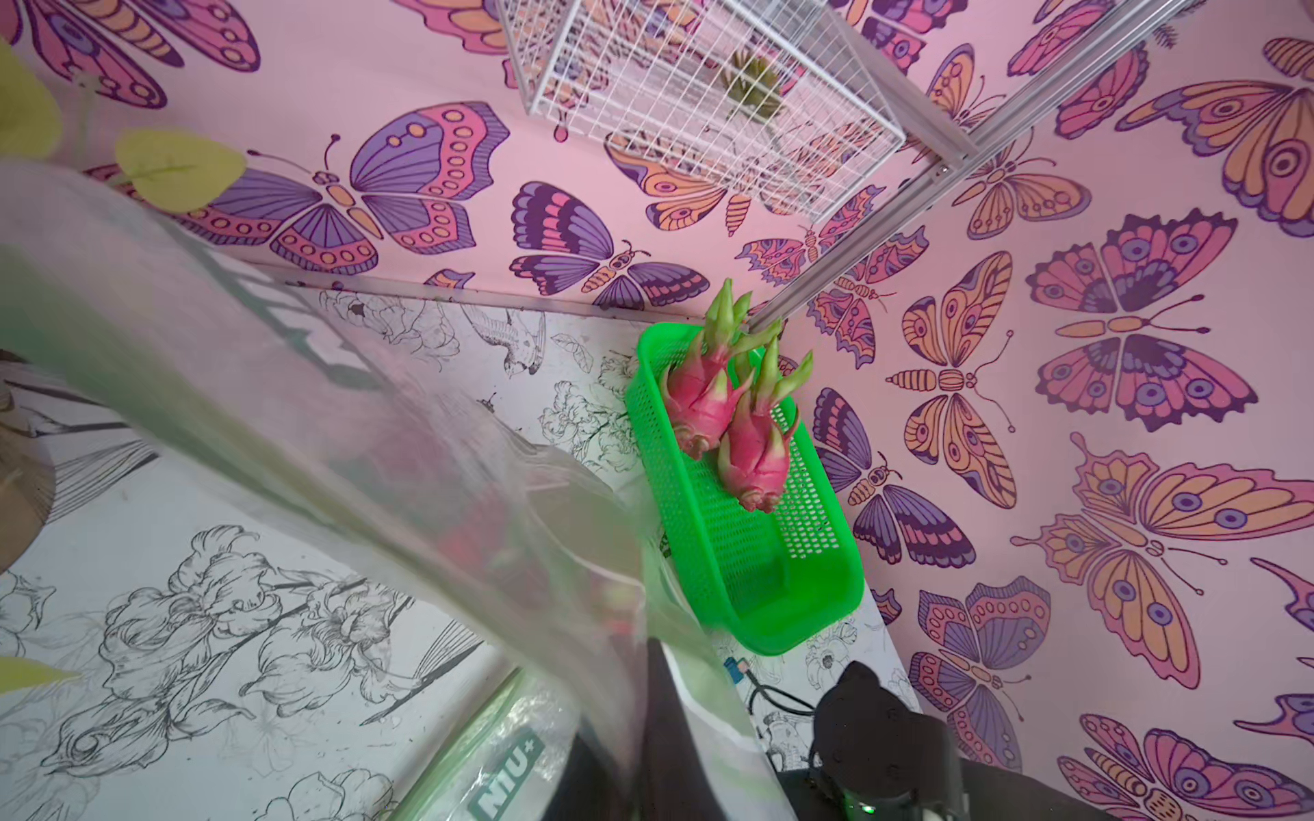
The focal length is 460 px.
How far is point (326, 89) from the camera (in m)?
0.36
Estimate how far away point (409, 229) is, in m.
0.49
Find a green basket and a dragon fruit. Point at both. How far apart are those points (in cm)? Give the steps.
Green basket: at (768, 571), depth ≈ 62.8 cm
Dragon fruit: at (755, 449), depth ≈ 58.8 cm
Gap in the image plane ≈ 16.3 cm
Depth gap = 62.8 − 58.8 = 4.0 cm
Distance = √(gap in the image plane² + depth gap²) = √(16.3² + 4.0²) = 16.8 cm
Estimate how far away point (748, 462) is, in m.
0.59
